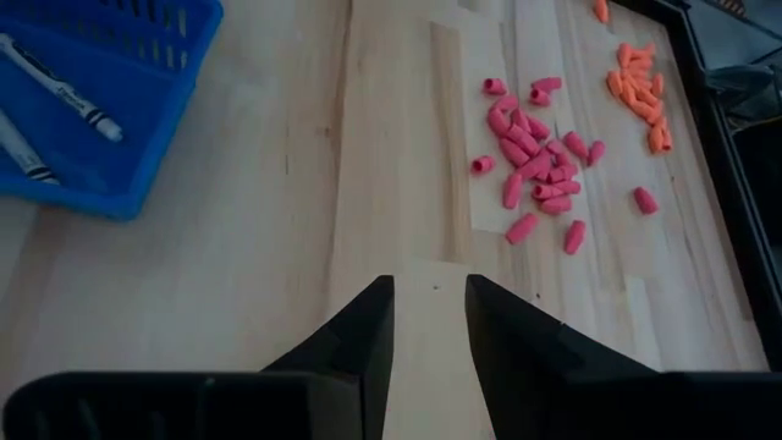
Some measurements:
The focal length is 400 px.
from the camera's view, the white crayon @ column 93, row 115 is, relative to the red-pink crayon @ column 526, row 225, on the left.
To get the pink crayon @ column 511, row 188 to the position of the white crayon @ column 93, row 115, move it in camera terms 232 millimetres to the left, 29 millimetres up and 92 millimetres back.
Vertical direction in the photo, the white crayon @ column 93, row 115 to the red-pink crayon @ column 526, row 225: down.
